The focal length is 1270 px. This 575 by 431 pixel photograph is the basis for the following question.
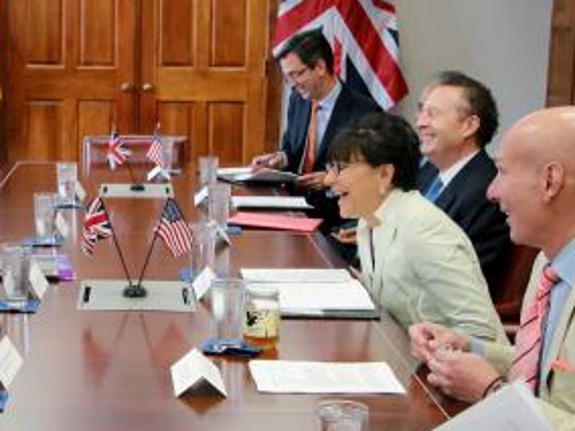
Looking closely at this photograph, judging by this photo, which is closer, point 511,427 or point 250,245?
point 511,427

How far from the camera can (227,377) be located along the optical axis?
7.66 feet

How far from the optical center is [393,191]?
3.32 metres

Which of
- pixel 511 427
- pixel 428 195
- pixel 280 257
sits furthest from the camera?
pixel 428 195

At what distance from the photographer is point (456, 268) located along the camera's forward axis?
296 cm

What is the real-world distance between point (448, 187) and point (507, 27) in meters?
4.87

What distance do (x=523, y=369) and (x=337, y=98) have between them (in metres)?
3.48

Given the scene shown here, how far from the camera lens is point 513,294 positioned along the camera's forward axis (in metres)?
3.80

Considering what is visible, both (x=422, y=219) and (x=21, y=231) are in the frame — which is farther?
(x=21, y=231)

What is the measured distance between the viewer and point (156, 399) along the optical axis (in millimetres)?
2185

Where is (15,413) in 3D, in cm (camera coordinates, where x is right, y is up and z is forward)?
(-45, -33, 207)

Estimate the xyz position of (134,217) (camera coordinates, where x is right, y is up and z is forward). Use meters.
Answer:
(-0.51, -0.01, 4.21)

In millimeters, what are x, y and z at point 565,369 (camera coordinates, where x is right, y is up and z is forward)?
(466, -260, 2195)

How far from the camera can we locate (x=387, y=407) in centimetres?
219

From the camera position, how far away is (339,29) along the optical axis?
26.6 ft

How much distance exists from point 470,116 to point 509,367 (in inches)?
59.9

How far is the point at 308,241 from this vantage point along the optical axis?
386cm

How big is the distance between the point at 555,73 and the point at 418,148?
523 centimetres

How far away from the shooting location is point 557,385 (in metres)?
2.24

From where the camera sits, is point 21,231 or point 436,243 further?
point 21,231

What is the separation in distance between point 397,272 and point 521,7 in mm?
5855

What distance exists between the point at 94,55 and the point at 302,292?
5.58m

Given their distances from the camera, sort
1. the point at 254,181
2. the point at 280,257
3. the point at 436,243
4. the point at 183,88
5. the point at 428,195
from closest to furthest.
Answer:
the point at 436,243 → the point at 280,257 → the point at 428,195 → the point at 254,181 → the point at 183,88
